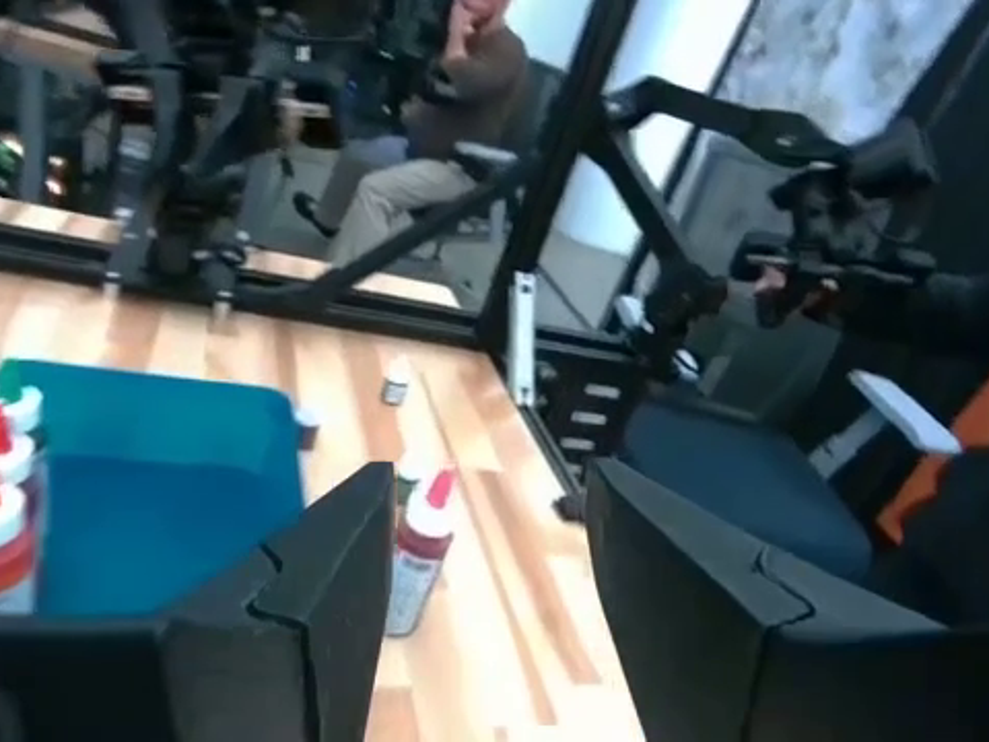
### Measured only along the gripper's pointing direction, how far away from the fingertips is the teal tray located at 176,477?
0.33 m.

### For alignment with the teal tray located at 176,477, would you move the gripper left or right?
Left.

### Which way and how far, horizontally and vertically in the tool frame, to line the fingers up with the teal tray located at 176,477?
Left 0.20 m / down 0.17 m.

